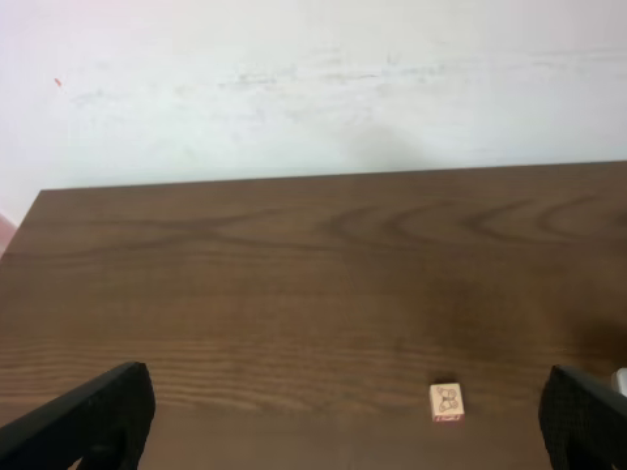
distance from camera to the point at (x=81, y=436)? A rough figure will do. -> 7 cm
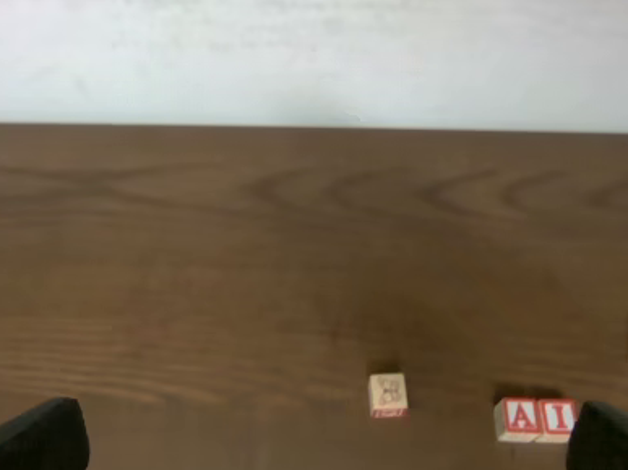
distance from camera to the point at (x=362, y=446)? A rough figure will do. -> 46 cm
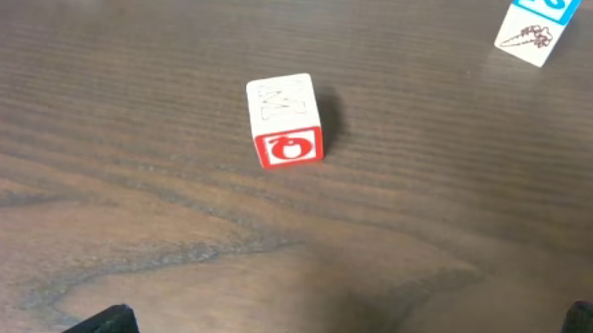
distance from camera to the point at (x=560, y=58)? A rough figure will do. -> 23 cm
